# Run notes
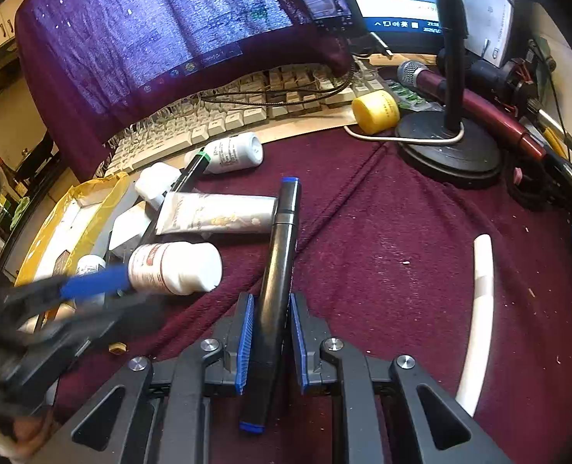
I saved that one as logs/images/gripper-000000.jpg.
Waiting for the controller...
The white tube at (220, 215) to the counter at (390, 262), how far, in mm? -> 113 millimeters
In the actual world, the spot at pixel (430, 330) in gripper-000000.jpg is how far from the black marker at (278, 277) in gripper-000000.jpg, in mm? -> 85 millimeters
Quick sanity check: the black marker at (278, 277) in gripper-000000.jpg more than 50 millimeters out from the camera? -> yes
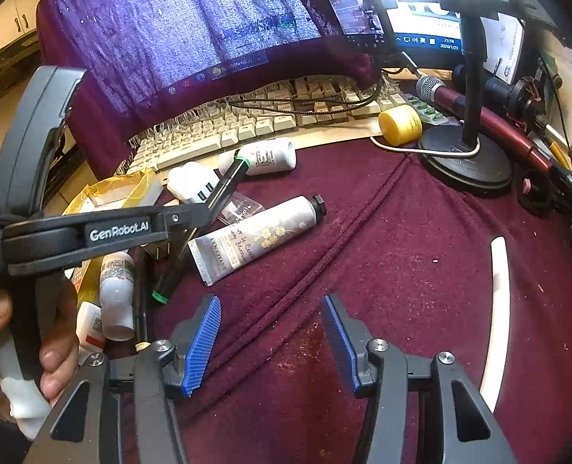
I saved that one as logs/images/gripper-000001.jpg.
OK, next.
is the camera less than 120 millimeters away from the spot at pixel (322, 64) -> no
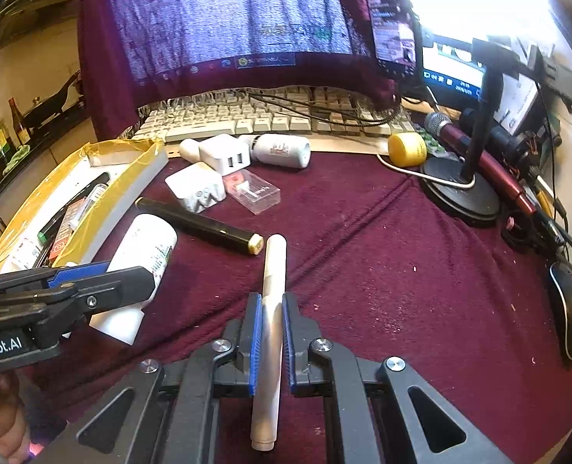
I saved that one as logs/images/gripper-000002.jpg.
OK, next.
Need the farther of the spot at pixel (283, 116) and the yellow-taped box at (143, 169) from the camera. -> the spot at pixel (283, 116)
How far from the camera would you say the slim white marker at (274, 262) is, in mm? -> 133 millimeters
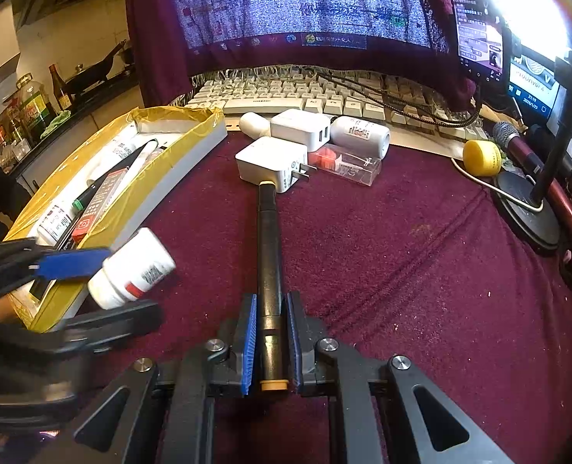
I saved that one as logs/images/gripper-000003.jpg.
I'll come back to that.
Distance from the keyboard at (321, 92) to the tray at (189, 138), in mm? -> 180 millimeters
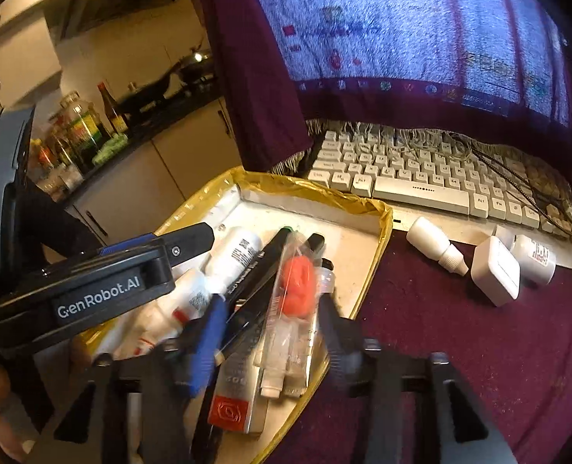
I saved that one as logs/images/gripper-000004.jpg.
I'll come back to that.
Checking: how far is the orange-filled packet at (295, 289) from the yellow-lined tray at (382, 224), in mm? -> 90 millimeters
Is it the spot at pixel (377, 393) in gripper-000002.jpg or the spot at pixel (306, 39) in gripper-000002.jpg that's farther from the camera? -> the spot at pixel (306, 39) in gripper-000002.jpg
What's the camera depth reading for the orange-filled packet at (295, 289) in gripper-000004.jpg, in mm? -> 150 millimeters
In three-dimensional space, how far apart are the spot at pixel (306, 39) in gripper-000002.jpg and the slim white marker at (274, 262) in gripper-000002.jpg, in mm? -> 325 millimeters
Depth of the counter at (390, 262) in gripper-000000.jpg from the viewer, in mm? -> 127 millimeters
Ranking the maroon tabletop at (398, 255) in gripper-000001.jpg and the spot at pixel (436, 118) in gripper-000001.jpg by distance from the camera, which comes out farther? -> the spot at pixel (436, 118) in gripper-000001.jpg
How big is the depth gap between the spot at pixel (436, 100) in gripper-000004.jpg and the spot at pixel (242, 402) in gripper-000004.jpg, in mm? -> 91 millimeters
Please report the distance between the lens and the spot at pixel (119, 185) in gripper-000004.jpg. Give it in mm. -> 677 millimeters
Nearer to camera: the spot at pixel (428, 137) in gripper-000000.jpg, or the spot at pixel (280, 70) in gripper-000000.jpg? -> the spot at pixel (428, 137) in gripper-000000.jpg
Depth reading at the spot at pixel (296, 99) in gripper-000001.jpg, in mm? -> 284 millimeters
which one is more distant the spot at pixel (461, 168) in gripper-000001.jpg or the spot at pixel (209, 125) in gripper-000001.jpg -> the spot at pixel (209, 125) in gripper-000001.jpg
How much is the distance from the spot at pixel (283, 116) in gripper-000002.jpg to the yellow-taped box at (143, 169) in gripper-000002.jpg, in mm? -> 190 millimeters
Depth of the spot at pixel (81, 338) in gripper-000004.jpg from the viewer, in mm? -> 141 millimeters
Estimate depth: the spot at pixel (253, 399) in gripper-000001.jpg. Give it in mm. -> 107 millimeters
